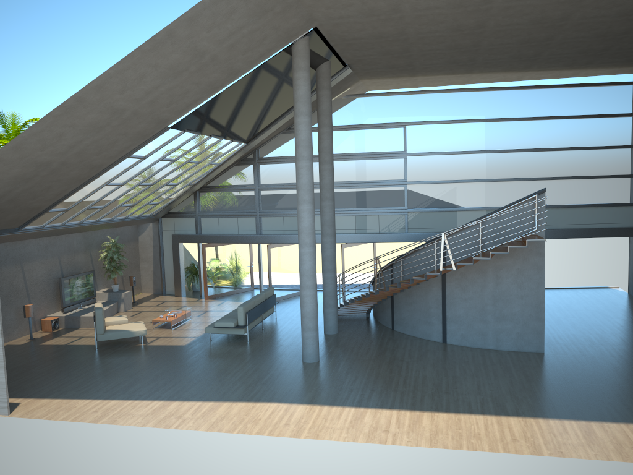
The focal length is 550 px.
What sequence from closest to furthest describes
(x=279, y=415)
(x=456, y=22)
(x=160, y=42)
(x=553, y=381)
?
(x=160, y=42) < (x=279, y=415) < (x=553, y=381) < (x=456, y=22)

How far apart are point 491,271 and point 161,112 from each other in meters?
7.94

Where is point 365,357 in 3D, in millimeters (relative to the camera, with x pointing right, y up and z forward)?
(1080, -2676, 12202)

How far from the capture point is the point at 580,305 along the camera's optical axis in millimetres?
16554

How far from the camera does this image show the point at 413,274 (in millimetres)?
13625

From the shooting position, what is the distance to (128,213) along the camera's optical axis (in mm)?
17409

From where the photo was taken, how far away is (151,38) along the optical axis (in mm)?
8333

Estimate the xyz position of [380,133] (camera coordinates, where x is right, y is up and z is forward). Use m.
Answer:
(2.04, 3.32, 17.46)

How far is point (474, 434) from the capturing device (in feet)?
27.3

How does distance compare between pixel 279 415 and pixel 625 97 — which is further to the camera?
pixel 625 97

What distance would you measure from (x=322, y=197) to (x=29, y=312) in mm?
8286

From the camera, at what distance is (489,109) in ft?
56.1

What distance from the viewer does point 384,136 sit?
17452 mm

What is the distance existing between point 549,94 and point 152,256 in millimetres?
14776

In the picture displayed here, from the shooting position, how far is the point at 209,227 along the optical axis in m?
19.4

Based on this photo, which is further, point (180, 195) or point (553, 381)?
point (180, 195)

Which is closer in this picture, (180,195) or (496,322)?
(496,322)

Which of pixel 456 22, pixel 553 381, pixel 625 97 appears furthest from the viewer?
pixel 625 97

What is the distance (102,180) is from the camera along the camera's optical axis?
13115 mm

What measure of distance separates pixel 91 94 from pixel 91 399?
5530mm

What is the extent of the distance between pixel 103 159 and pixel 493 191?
11.5 metres

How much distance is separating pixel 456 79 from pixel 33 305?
47.4 feet

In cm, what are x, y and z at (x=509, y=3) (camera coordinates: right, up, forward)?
(361, 438, 1025)
